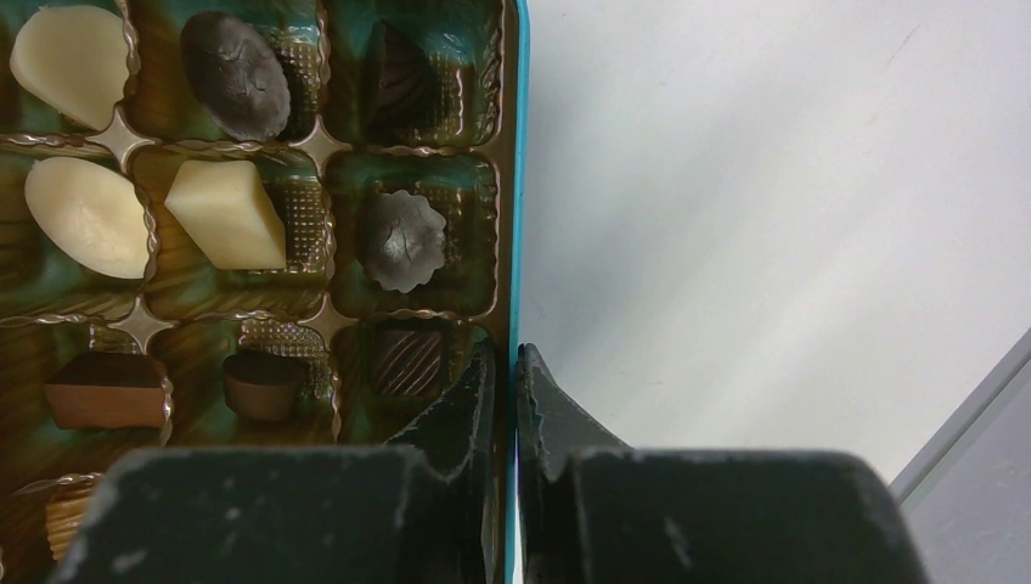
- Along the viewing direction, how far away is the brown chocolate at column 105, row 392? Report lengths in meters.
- 0.134 m
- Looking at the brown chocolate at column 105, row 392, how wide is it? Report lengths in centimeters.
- 2.0 cm
